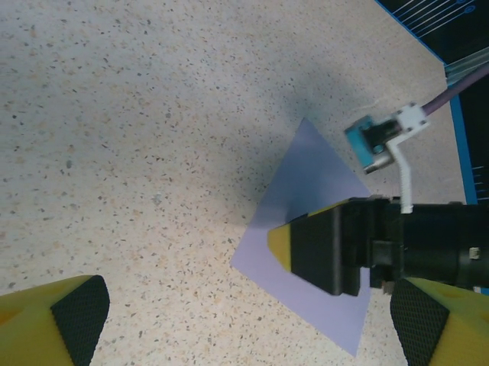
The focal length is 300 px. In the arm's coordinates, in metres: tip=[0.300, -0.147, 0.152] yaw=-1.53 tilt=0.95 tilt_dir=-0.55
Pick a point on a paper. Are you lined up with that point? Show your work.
Paper: pixel (313, 179)
Going straight down, the gripper lands at: (122, 275)
Error right in the picture ≈ 0.198 m
Error up in the picture ≈ 0.101 m
Picture right, in the arm's axes = (cos(yaw), sin(yaw)) = (cos(-1.53), sin(-1.53)) = (0.041, -0.999)
Picture up, in the arm's axes = (-sin(yaw), cos(yaw)) = (0.999, 0.041)
Move = error right * picture right + error up * picture up = 0.198 * (0.041, -0.999) + 0.101 * (0.999, 0.041) = (0.109, -0.194) m
Target = tip + move = (0.300, -0.147) + (0.109, -0.194) = (0.409, -0.341) m
Length of the move = sqrt(0.109^2 + (-0.194)^2) = 0.223 m
Lined up (within 0.02 m)? 0.223 >= 0.02, so no
